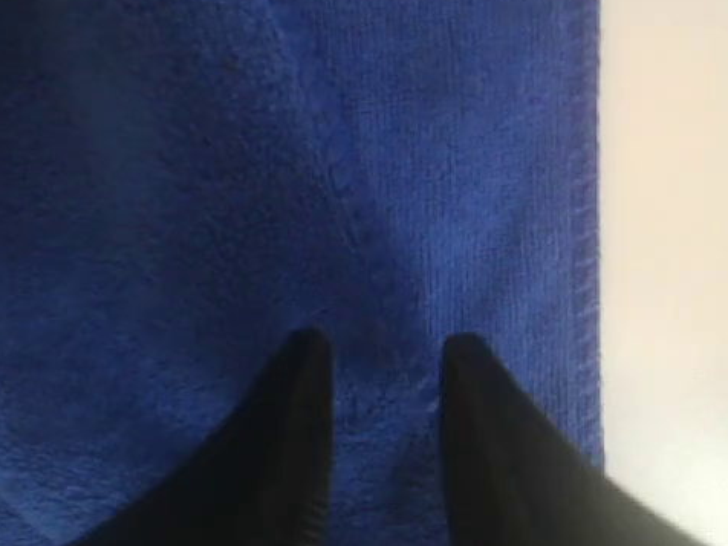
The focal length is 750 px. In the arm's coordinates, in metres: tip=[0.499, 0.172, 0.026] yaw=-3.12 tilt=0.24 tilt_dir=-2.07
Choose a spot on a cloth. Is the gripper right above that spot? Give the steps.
Cloth: at (227, 103)
Spot straight below the gripper: (373, 371)
Error right in the picture ≈ -0.024 m
Error up in the picture ≈ 0.046 m
Picture right, in the arm's axes = (cos(yaw), sin(yaw)) = (cos(-3.12), sin(-3.12)) = (-1.000, -0.022)
Picture up, in the arm's axes = (-sin(yaw), cos(yaw)) = (0.022, -1.000)
Move = error right * picture right + error up * picture up = -0.024 * (-1.000, -0.022) + 0.046 * (0.022, -1.000) = (0.025, -0.045) m
Target = tip + move = (0.499, 0.172) + (0.025, -0.045) = (0.524, 0.127) m
Distance to move = sqrt(0.025^2 + (-0.045)^2) = 0.051 m
Lined up (within 0.02 m)? 0.051 >= 0.02, so no
